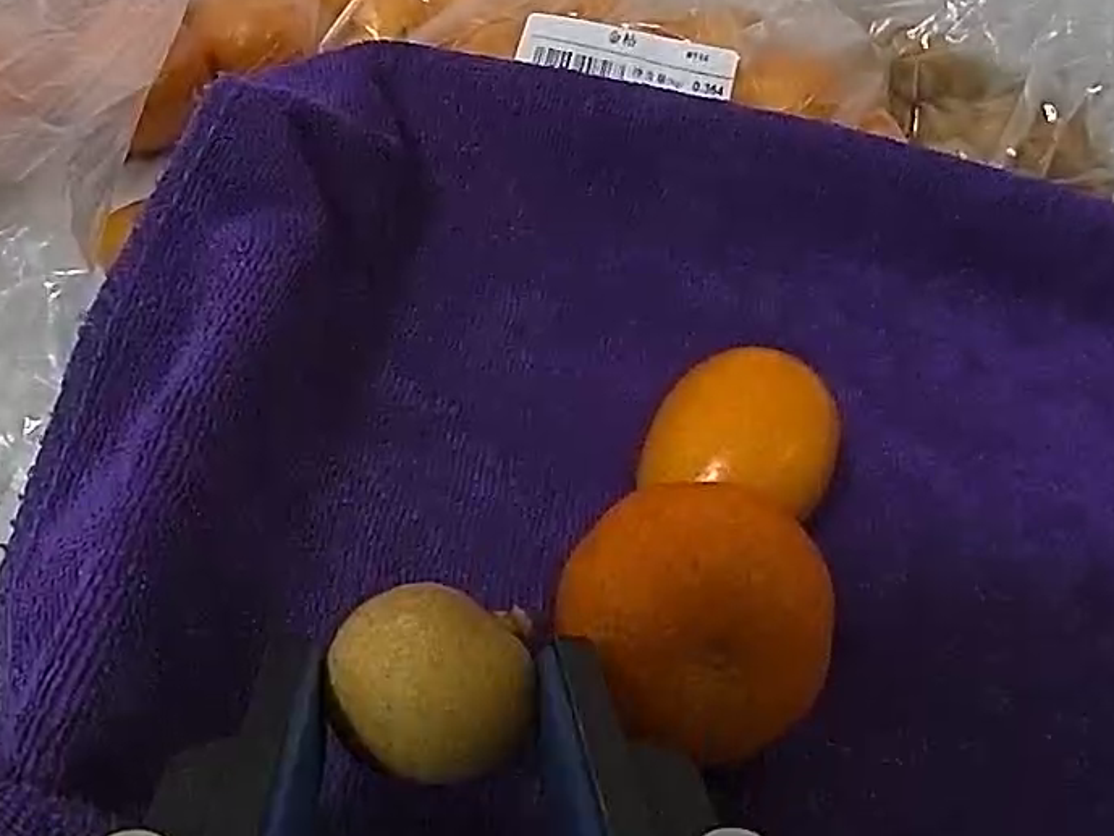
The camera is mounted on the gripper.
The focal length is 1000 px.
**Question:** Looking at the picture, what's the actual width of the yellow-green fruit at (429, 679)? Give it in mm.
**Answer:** 24

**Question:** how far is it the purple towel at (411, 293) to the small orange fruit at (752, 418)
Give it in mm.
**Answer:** 78

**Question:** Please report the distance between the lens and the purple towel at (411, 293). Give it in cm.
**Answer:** 20.1

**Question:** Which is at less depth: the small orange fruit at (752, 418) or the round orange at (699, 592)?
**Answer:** round orange

